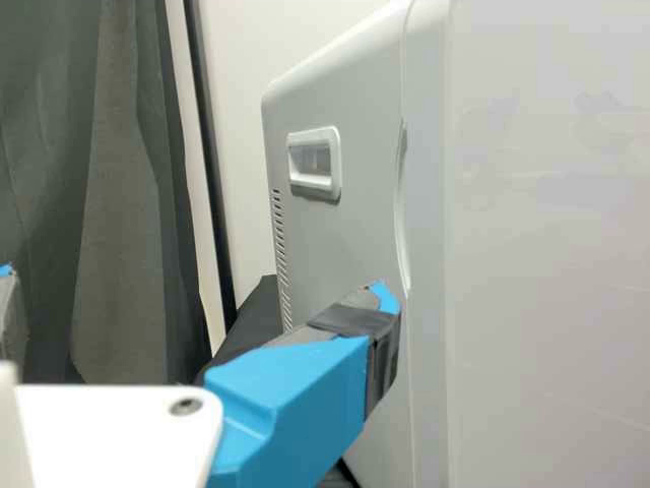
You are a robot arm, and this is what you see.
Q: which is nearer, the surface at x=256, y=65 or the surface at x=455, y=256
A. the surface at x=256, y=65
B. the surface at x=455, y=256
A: B
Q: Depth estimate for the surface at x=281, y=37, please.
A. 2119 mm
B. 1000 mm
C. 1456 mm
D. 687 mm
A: B
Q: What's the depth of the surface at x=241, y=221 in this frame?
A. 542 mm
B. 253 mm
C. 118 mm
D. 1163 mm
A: D
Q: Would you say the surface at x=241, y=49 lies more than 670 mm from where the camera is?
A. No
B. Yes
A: B
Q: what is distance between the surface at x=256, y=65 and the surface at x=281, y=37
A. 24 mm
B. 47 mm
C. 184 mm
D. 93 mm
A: D
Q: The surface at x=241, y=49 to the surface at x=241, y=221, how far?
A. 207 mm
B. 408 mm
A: B
